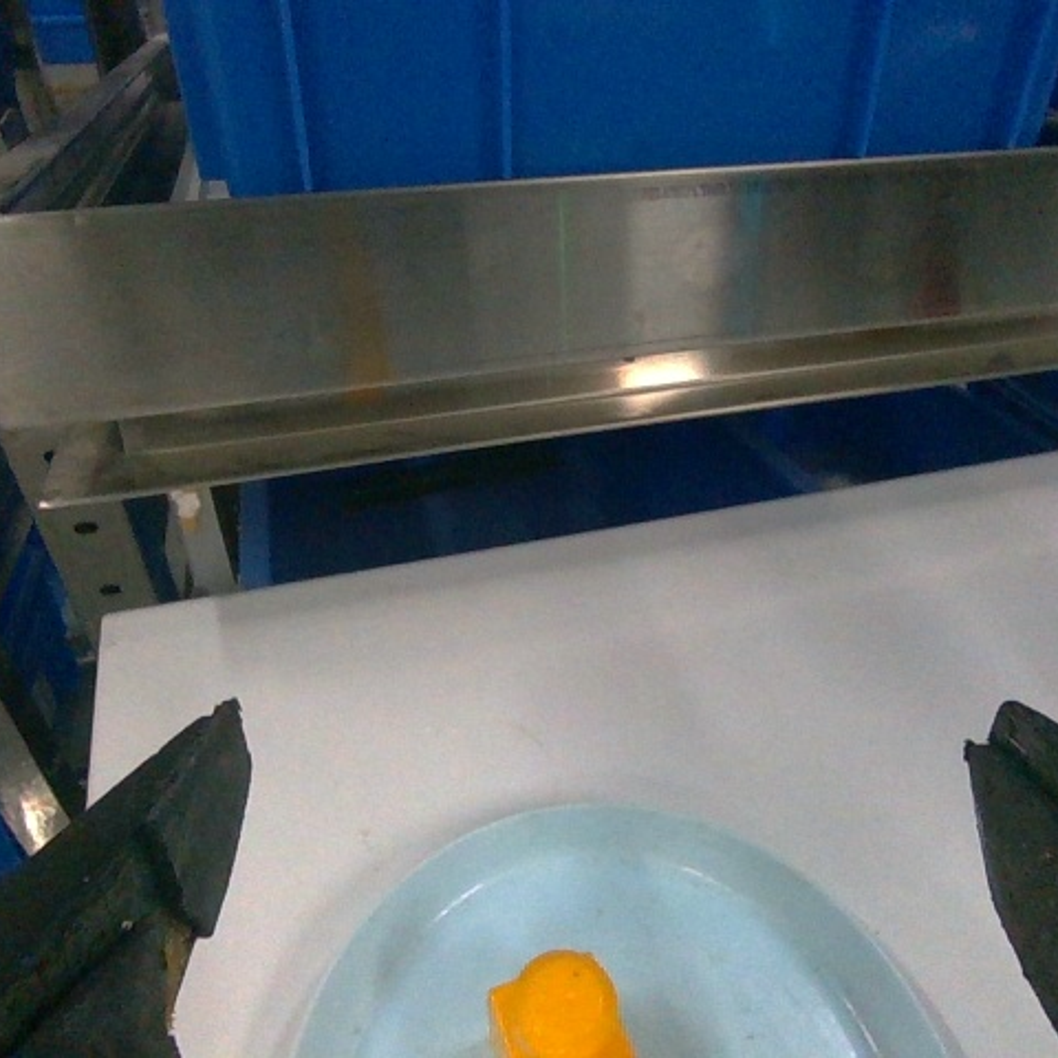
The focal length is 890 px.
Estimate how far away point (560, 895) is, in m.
0.29
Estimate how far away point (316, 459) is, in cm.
33.9
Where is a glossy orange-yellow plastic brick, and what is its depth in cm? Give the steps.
Location: (558, 1012)
Edge pixels: (490, 1003), (616, 1003)
Span in pixels = 616 − 490 = 126 px
True span ≈ 3.2 cm
Depth = focal length × true span / span in pixels = 890 × 3.2 / 126 = 22.6 cm
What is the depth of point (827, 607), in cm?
40.8
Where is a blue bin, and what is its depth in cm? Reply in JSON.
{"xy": [307, 93], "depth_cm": 27.8}
